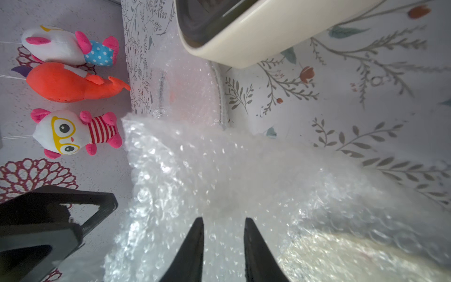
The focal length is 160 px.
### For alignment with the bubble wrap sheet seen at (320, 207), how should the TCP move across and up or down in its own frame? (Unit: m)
Move 0.084 m right and 0.024 m down.

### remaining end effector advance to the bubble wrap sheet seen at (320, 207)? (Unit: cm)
3.6 cm forward.

